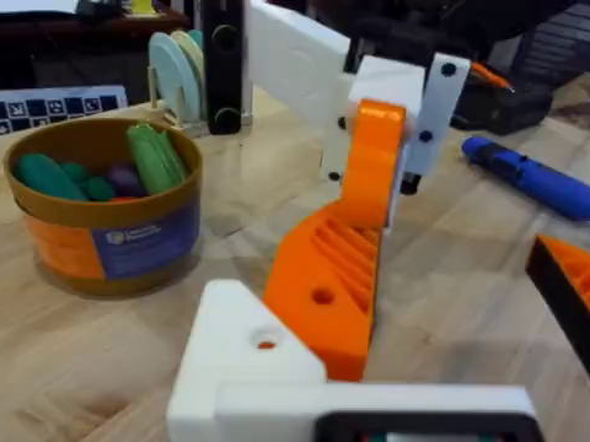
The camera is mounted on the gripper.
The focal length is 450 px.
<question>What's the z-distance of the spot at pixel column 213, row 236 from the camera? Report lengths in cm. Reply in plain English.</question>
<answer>In this image, the depth of the spot at pixel column 213, row 236 is roughly 44.7 cm.</answer>
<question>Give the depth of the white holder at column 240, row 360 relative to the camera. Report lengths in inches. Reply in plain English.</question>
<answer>The white holder at column 240, row 360 appears at a camera distance of 4.0 in.</answer>
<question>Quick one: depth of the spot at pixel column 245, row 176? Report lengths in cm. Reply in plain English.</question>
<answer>Looking through the camera, the spot at pixel column 245, row 176 is about 54.8 cm away.</answer>
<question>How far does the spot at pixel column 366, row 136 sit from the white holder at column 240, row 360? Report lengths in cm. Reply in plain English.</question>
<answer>The spot at pixel column 366, row 136 lies at a distance from the white holder at column 240, row 360 of about 8.9 cm.</answer>
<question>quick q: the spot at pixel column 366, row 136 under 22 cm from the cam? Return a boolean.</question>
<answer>true</answer>
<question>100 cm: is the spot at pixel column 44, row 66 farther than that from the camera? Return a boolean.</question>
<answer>true</answer>
